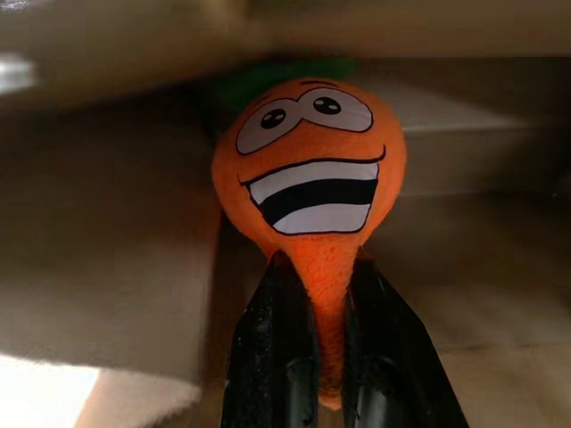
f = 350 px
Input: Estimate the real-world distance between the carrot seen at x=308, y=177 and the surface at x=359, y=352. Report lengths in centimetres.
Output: 4.1 centimeters
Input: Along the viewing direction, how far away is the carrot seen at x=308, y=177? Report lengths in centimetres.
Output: 8.6 centimeters
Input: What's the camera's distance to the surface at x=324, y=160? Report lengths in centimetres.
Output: 8.7 centimeters
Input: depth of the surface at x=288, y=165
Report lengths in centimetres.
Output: 8.9 centimeters
